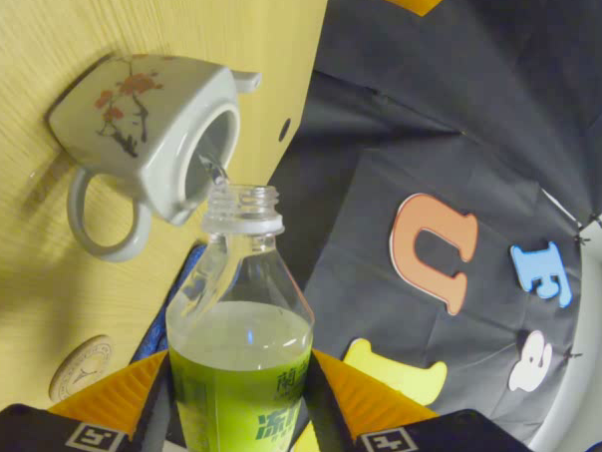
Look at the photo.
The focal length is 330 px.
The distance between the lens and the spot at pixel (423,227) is 0.868 m.
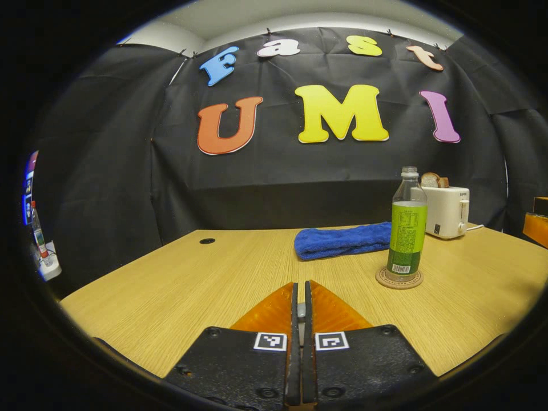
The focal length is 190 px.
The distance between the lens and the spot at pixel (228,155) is 0.675 m.
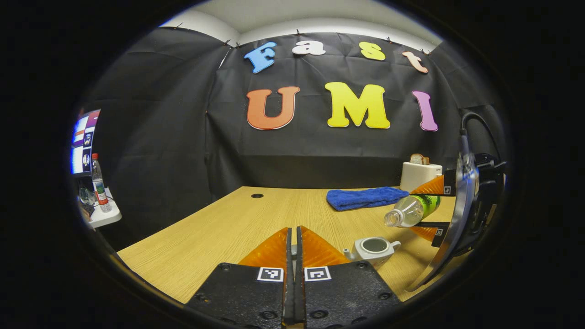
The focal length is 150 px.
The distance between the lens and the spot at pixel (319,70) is 0.646 m.
